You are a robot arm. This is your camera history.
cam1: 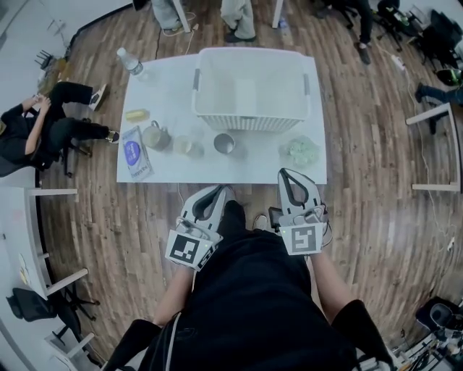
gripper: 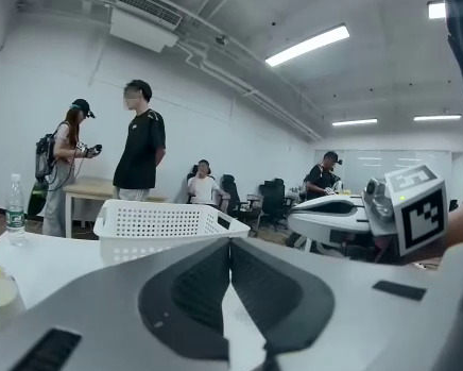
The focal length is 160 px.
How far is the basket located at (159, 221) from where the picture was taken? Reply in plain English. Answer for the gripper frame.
0.5 m from the camera.
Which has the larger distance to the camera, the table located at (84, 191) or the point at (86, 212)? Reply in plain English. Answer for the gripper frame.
It's the point at (86, 212).
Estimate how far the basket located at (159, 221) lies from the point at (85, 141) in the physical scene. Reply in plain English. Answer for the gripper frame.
I get 2.3 m.
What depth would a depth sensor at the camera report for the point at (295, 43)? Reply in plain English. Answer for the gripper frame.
Roughly 1.5 m from the viewpoint.
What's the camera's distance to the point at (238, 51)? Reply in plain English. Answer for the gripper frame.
That's 2.5 m.
